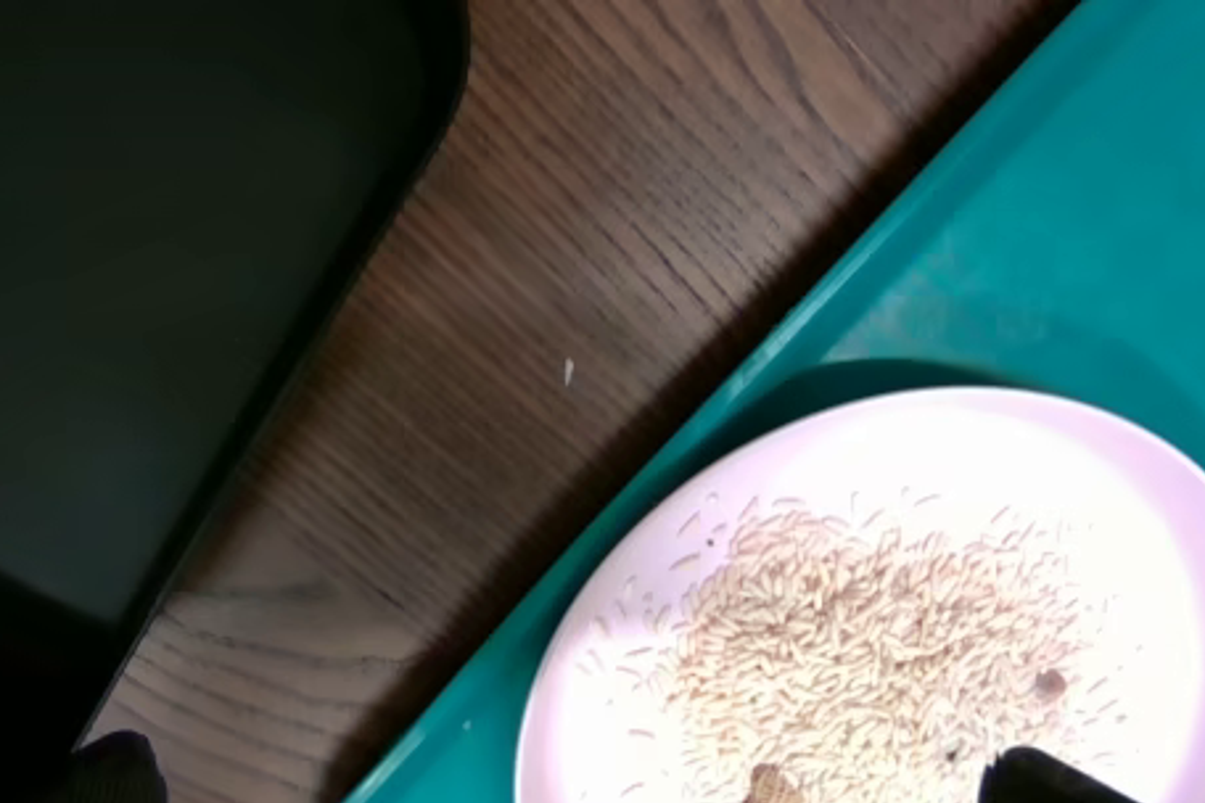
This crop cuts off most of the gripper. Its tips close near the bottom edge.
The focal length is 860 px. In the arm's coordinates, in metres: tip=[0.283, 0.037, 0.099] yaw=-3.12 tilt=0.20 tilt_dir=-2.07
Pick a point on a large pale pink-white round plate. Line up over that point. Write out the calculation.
Large pale pink-white round plate: pixel (981, 447)
Where the gripper would land: (529, 493)
Offset right in the image ≈ 0.099 m
Offset up in the image ≈ 0.013 m
Image right, in the arm's axes = (cos(yaw), sin(yaw)) = (cos(-3.12), sin(-3.12)) = (-1.000, -0.022)
Image up, in the arm's axes = (-sin(yaw), cos(yaw)) = (0.022, -1.000)
Move = offset right × image right + offset up × image up = 0.099 × (-1.000, -0.022) + 0.013 × (0.022, -1.000) = (-0.099, -0.015) m
Goal = tip + move = (0.283, 0.037) + (-0.099, -0.015) = (0.184, 0.022) m
Distance to move = √((-0.099)² + (-0.015)²) = 0.100 m
Lined up already (within 0.02 m)? 0.100 ≥ 0.02, so no
